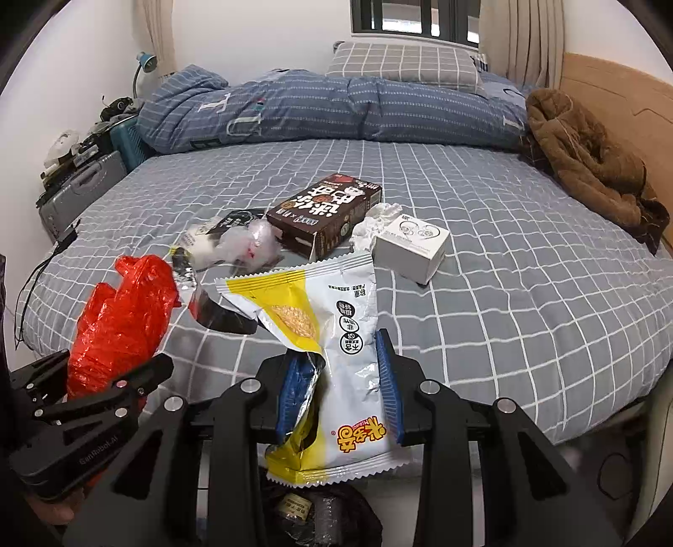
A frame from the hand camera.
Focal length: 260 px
1. Is the distance from the camera to the spot at pixel x=544, y=400 greater than the distance to the snack wrapper near x=332, y=336? Answer yes or no.
yes
2. Estimate the distance from the camera to the spot at pixel x=445, y=151.
roughly 702 millimetres
3. Please tell me the depth of the spot at pixel x=453, y=252 as seen from the camera.
roughly 331 millimetres
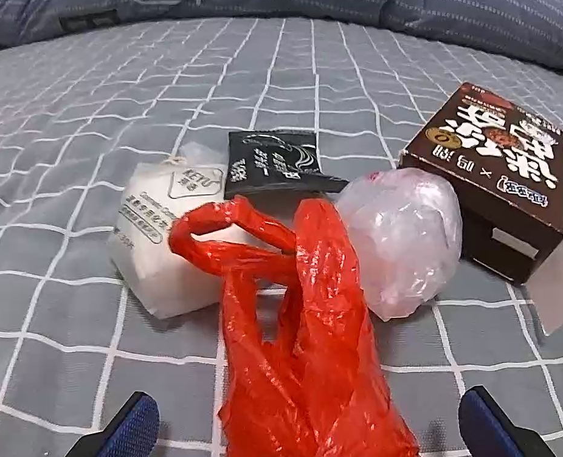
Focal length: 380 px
4. Is the distance from the camera to the dark brown carton near x=498, y=169 greater than the distance to the red plastic bag near x=328, y=412? Answer yes or no.
yes
5. Estimate the distance from the camera to the spot at pixel x=393, y=111.
roughly 313 millimetres
6. Please tell me the depth of the spot at pixel x=339, y=261 as seen from the camera.
roughly 106 millimetres
